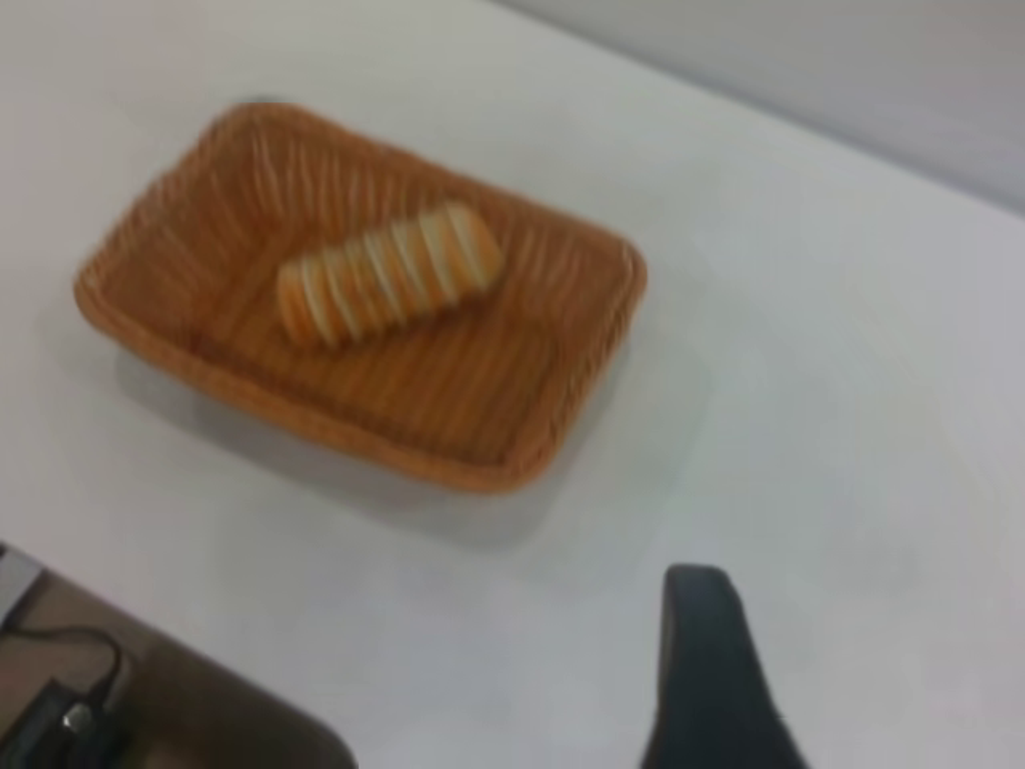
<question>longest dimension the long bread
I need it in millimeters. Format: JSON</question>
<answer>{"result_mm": 141}</answer>
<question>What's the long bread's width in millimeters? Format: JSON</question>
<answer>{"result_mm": 63}</answer>
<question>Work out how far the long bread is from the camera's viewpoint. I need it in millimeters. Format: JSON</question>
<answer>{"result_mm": 601}</answer>
